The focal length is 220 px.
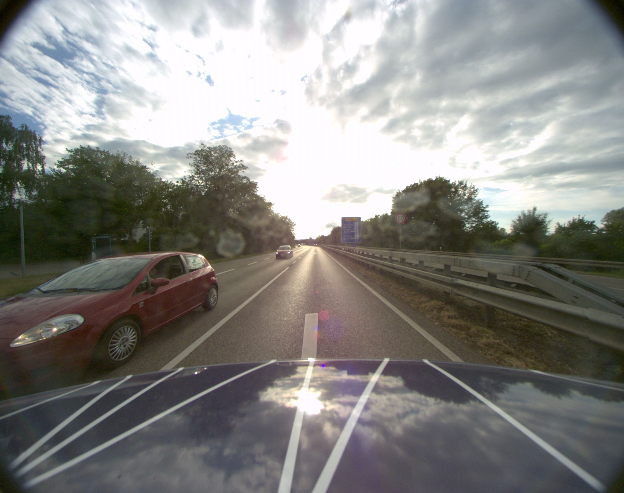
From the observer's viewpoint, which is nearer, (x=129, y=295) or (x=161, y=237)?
(x=129, y=295)

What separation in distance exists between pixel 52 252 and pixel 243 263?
21270 mm

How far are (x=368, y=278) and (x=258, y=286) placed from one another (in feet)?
15.8

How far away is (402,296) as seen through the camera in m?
6.36

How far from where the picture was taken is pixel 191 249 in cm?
2350

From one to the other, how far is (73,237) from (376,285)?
1306 inches

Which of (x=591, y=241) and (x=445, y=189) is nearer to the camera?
(x=591, y=241)

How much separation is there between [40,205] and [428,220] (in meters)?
45.8

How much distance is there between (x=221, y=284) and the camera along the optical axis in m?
9.81

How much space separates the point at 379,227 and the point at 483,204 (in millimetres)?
29274

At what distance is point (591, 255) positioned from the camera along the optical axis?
22505 millimetres

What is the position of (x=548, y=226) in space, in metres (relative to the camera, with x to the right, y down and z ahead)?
(32.28, -3.06, 30.05)

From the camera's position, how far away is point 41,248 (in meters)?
22.6

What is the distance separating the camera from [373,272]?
1172cm

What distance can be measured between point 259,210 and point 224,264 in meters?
23.3

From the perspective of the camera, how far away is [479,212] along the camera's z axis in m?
30.1

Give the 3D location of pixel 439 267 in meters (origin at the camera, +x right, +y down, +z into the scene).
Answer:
(2.94, 0.43, 5.10)

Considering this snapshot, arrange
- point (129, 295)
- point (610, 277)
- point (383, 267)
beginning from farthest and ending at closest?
point (610, 277)
point (383, 267)
point (129, 295)

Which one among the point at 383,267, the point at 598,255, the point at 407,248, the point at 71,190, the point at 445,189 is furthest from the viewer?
the point at 407,248

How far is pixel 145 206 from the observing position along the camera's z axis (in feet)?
122

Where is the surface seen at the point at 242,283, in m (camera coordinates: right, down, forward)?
(-3.19, 1.53, 9.81)

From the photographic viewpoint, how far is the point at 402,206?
4031 centimetres
